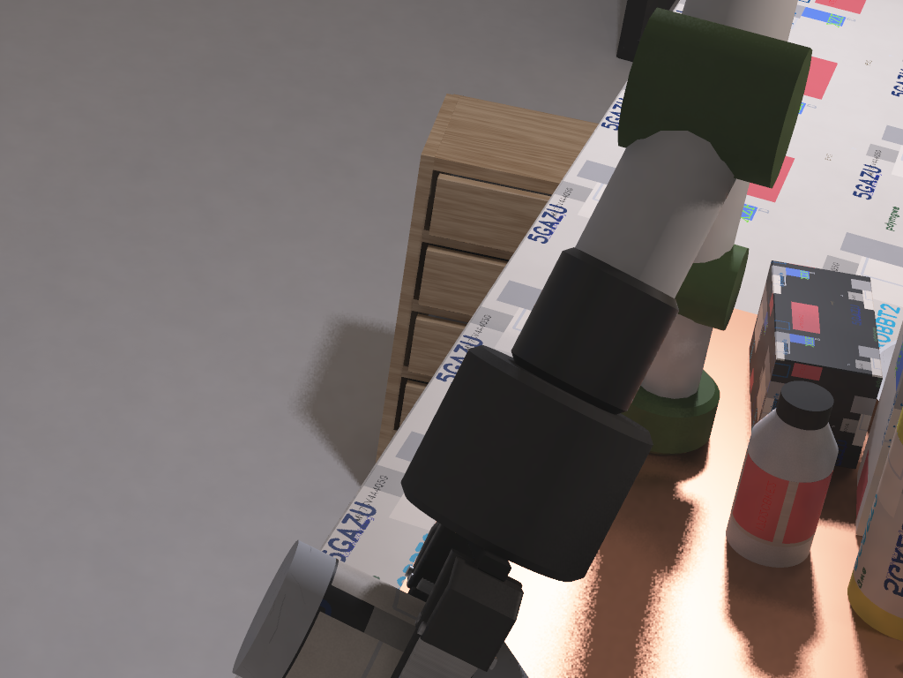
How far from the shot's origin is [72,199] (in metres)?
3.171

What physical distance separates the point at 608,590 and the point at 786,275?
289 mm

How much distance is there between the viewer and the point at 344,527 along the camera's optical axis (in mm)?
1221

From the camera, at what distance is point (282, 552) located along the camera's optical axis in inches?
100.27

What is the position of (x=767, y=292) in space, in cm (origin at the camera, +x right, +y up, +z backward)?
(20.5, 3.0, -139.6)

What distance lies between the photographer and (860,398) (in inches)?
51.63

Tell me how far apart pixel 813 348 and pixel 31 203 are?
2016 mm

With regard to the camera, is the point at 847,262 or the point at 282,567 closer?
the point at 282,567

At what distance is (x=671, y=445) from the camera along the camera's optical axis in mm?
1316

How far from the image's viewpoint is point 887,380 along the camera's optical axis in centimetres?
128.5

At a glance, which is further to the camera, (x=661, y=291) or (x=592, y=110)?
(x=592, y=110)

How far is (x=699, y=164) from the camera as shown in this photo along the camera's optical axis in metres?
0.750

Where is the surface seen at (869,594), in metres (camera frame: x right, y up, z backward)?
(0.234, -0.143, -1.204)

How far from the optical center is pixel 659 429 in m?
1.309

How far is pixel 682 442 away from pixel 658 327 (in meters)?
0.566

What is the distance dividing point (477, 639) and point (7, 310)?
226.1cm

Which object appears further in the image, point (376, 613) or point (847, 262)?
point (847, 262)

